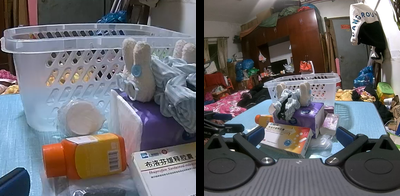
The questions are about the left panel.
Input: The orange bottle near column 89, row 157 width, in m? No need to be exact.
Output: about 0.04 meters
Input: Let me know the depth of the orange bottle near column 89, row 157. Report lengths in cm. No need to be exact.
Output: about 24 centimeters
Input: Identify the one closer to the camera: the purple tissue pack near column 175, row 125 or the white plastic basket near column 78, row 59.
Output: the purple tissue pack
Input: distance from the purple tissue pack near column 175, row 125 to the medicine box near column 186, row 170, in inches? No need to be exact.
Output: about 2 inches
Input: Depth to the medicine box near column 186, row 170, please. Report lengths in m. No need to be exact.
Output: about 0.23 meters
